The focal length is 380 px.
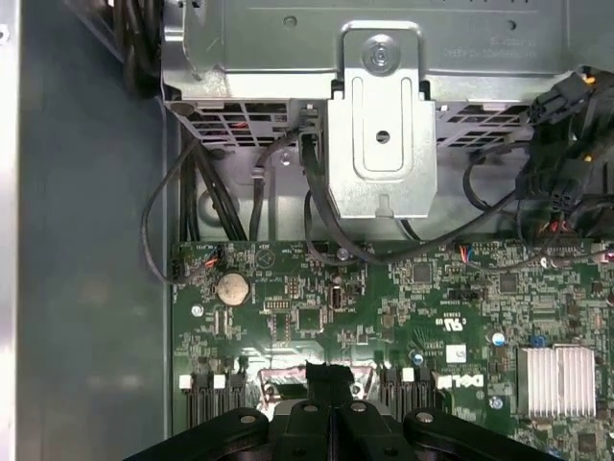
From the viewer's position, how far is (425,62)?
0.171m

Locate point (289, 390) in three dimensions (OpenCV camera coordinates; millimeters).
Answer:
(-10, 100, 246)

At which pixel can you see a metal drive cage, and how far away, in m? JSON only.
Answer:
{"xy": [382, 125], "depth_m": 0.168}

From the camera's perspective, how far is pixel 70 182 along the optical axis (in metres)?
0.138

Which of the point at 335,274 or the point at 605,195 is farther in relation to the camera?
the point at 335,274

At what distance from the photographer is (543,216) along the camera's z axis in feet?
0.833

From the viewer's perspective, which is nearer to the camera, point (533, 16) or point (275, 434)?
point (275, 434)

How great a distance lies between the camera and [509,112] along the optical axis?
0.190m

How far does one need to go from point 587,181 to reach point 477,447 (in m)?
0.132

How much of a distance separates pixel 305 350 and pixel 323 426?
149 millimetres

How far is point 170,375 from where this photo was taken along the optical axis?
0.802 feet

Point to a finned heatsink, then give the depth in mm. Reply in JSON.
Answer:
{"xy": [557, 378], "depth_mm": 241}

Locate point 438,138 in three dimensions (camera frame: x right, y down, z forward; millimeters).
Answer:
(84, -61, 237)

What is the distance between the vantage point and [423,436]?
0.335ft

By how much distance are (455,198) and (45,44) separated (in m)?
0.241

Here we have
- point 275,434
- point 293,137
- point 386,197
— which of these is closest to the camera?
point 275,434

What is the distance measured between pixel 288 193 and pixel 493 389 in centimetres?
19.0

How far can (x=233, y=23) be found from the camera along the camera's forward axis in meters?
0.167

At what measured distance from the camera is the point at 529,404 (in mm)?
241
